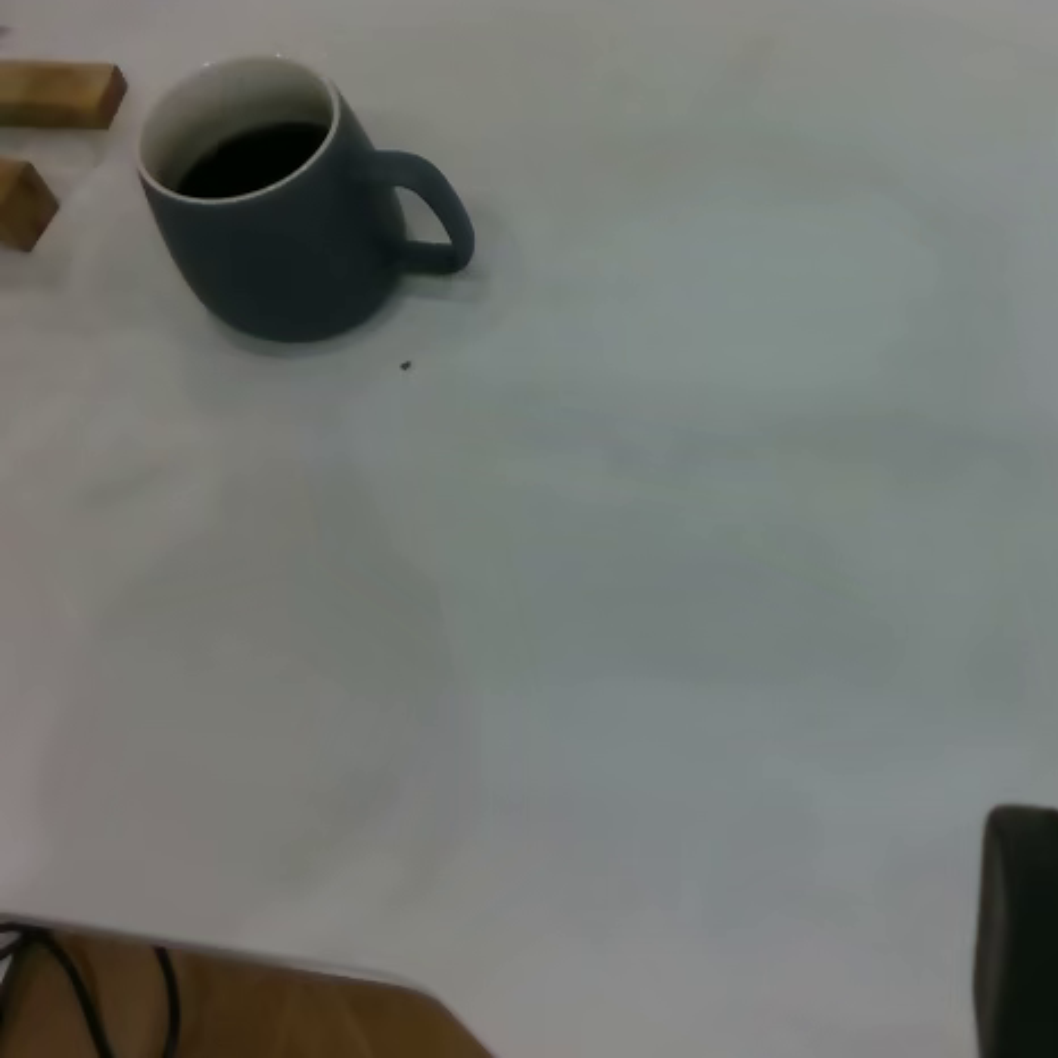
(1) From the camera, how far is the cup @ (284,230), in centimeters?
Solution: 54.6 centimeters
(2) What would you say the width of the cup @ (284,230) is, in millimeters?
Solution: 93 millimeters
